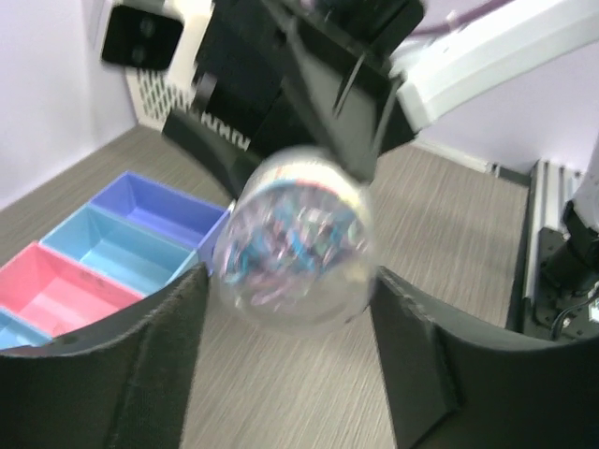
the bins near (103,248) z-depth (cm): 49.9
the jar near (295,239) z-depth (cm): 12.6
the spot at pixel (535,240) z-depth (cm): 58.4
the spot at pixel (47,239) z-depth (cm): 42.4
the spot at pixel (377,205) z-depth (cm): 61.6
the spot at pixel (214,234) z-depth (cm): 45.6
